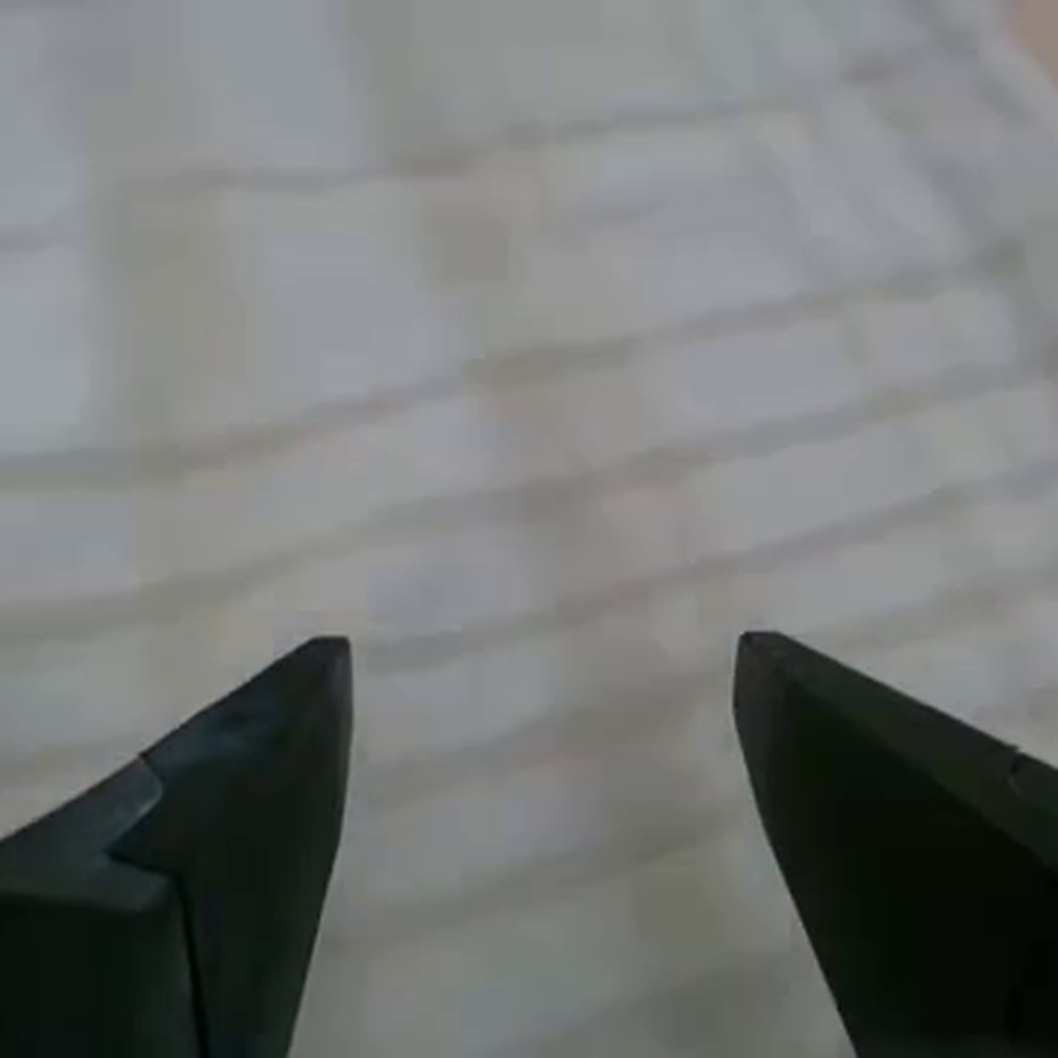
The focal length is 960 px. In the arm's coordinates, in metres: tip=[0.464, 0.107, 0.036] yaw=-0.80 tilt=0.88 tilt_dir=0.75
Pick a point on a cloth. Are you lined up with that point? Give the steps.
Cloth: at (536, 339)
Going straight down, the gripper lands at: (519, 777)
Offset right in the picture ≈ 0.004 m
Offset up in the picture ≈ 0.081 m
Picture right, in the arm's axes = (cos(yaw), sin(yaw)) = (cos(-0.80), sin(-0.80)) = (0.697, -0.717)
Picture up, in the arm's axes = (-sin(yaw), cos(yaw)) = (0.717, 0.697)
Move = offset right × picture right + offset up × picture up = 0.004 × (0.697, -0.717) + 0.081 × (0.717, 0.697) = (0.061, 0.054) m
Goal = tip + move = (0.464, 0.107) + (0.061, 0.054) = (0.525, 0.161) m
Distance to move = √(0.061² + 0.054²) = 0.081 m
Lined up (within 0.02 m)? 0.081 ≥ 0.02, so no
